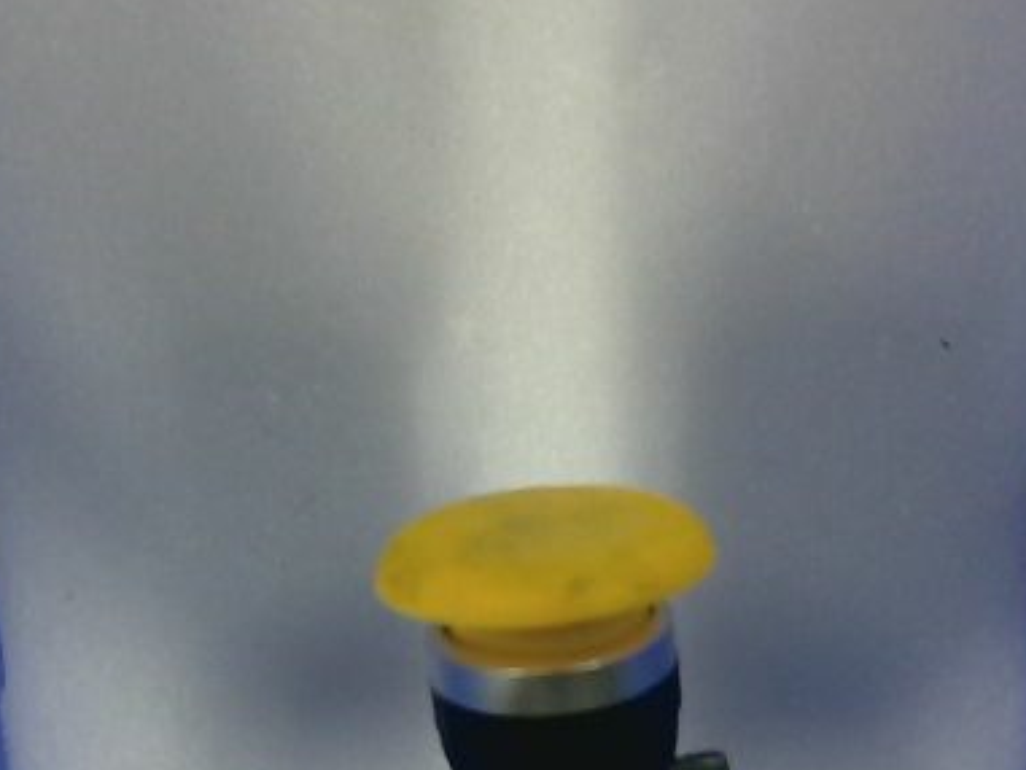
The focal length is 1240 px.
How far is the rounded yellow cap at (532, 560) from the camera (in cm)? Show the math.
True span ~ 4.1 cm
Edges: (374, 579), (708, 540)
Apparent span = sqrt((708 - 374)**2 + (579 - 540)**2) = 336 px
Distance = focal length * true span / apparent span = 1240 * 4.1 / 336 = 15.1 cm
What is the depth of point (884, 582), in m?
0.210
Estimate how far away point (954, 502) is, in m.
0.205
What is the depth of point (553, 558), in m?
0.145
